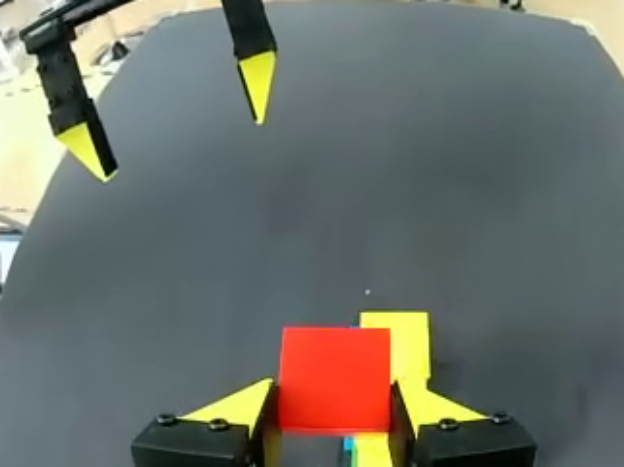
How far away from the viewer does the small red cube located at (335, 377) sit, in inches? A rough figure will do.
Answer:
4 inches
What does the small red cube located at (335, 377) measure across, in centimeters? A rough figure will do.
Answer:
3 centimeters
